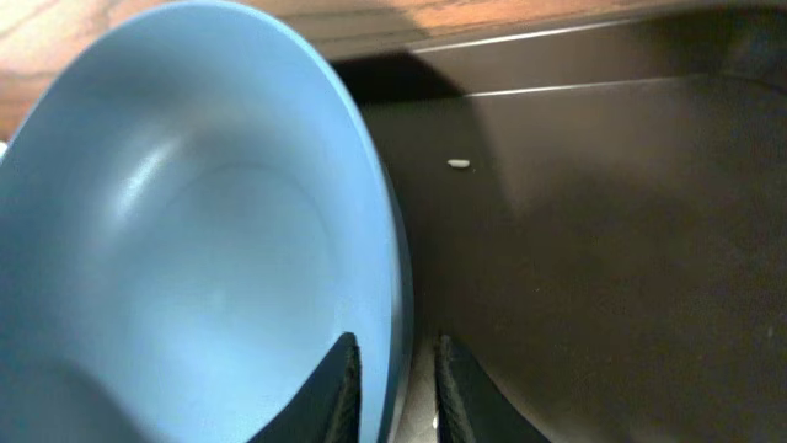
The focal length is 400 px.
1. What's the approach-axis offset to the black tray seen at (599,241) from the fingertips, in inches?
1 in
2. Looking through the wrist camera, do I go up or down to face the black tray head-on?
up
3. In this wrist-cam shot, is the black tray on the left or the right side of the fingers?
right
